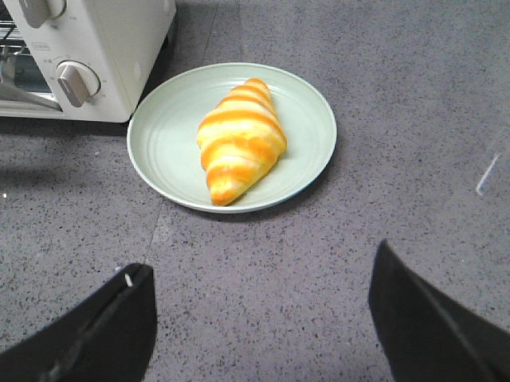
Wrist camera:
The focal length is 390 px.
Would the gripper have to move left or right to meet the plate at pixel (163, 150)?

Left, no doubt.

Robot self-check: advance 10 centimetres in gripper direction; still short of the plate? (Y/N)

Y

Camera-to-bread range?

It's roughly 33.5 centimetres from the lens.

Does the bread lie left or right of the jaws?

For the bread, it's left.

